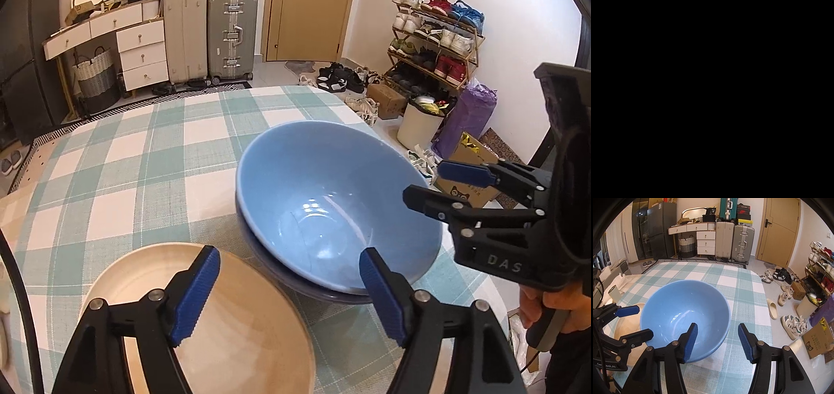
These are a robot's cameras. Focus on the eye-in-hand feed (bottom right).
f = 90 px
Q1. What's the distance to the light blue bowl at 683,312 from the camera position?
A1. 22.8 cm.

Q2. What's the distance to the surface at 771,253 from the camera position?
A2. 183.7 cm.

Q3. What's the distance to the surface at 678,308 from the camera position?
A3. 22.2 cm.

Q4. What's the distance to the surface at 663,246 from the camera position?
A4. 158.4 cm.

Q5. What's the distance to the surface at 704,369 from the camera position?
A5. 17.8 cm.

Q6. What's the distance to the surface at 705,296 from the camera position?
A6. 21.9 cm.

